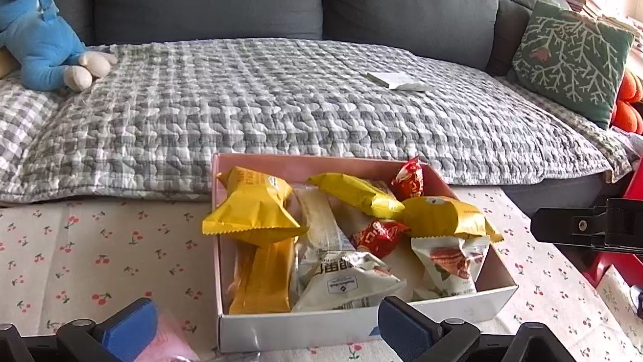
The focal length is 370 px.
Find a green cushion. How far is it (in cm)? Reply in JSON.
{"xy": [552, 57], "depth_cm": 77.6}
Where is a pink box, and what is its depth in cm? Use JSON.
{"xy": [239, 333], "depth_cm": 23.1}
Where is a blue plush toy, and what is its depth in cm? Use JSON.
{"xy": [52, 54], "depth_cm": 52.6}
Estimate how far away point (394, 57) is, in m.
0.762
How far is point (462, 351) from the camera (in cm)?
7.7
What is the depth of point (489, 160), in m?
0.466
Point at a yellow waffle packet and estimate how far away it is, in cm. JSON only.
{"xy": [351, 189], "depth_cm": 32.7}
